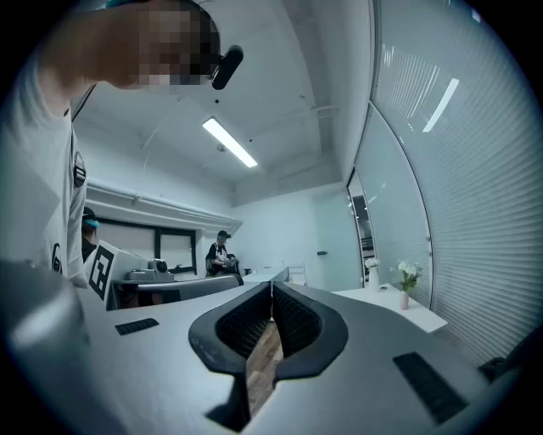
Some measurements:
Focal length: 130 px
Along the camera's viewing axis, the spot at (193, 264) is 2.5 m out.
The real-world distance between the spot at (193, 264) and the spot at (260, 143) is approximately 3.0 m.
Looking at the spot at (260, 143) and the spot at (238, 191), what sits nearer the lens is the spot at (260, 143).
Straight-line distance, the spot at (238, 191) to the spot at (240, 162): 0.9 m.
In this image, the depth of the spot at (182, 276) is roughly 2.3 m.
